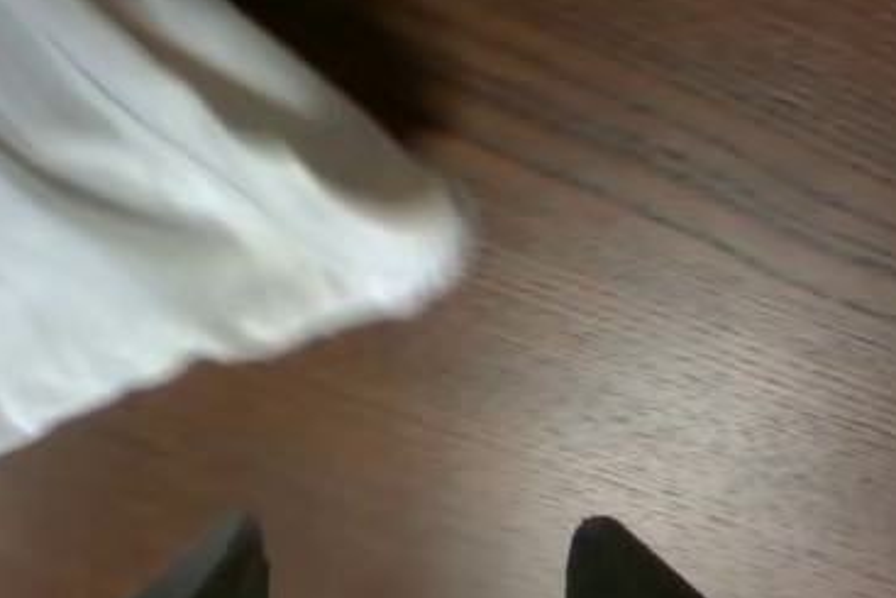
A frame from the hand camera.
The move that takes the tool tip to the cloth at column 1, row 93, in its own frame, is 0.085 m to the left, 0.036 m up and 0.089 m forward.
